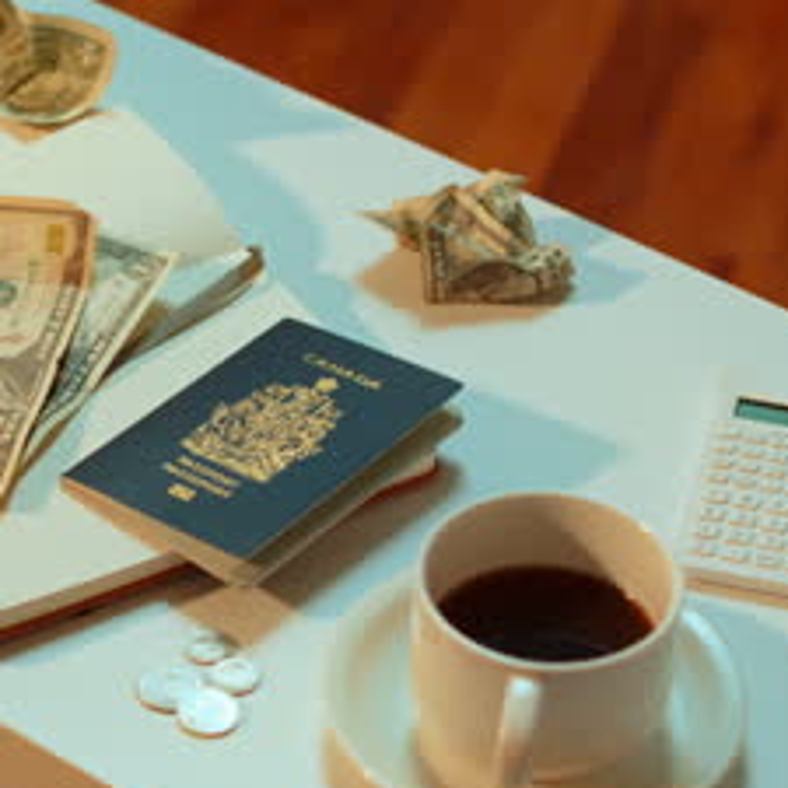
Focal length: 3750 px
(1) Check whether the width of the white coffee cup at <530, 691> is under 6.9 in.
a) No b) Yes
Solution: b) Yes
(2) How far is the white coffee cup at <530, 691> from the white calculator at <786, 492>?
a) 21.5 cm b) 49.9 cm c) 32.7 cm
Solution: a) 21.5 cm
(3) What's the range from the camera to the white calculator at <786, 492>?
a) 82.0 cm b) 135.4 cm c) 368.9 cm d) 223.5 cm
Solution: b) 135.4 cm
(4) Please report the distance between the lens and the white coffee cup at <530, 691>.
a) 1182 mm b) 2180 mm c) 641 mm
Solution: a) 1182 mm
